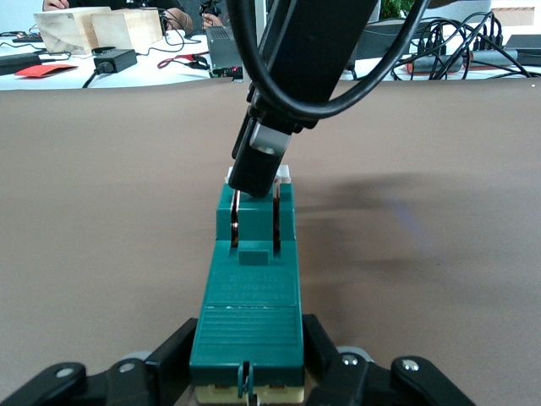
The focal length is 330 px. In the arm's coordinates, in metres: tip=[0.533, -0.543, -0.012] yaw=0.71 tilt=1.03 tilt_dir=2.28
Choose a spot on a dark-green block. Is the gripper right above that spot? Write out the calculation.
Dark-green block: pixel (250, 296)
Going straight down, the gripper lands at: (252, 330)
Error right in the image ≈ 0.001 m
Error up in the image ≈ -0.005 m (measured parallel to the ground, though from here the point appears above the landing spot)
Image right, in the arm's axes = (cos(yaw), sin(yaw)) = (cos(0.71), sin(0.71)) = (0.758, 0.652)
Image up, in the arm's axes = (-sin(yaw), cos(yaw)) = (-0.652, 0.758)
Move = error right × image right + error up × image up = 0.001 × (0.758, 0.652) + (-0.005) × (-0.652, 0.758) = (0.004, -0.003) m
New position = tip + move = (0.533, -0.543) + (0.004, -0.003) = (0.537, -0.546) m
Distance to move = √(0.004² + (-0.003)²) = 0.005 m
Lined up (within 0.02 m)? 0.005 < 0.02, so yes
